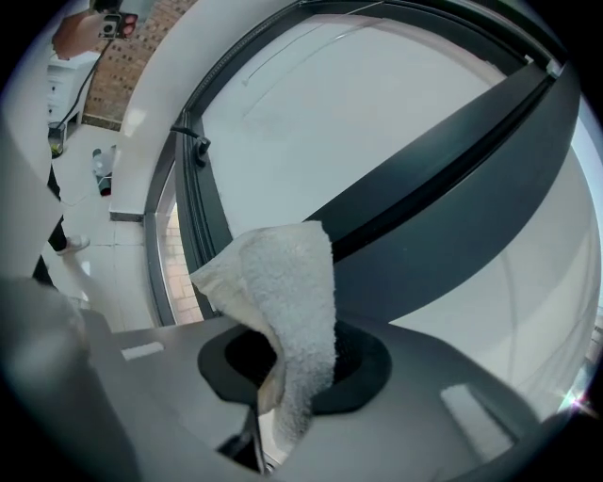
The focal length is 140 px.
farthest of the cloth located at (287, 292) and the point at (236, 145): the point at (236, 145)
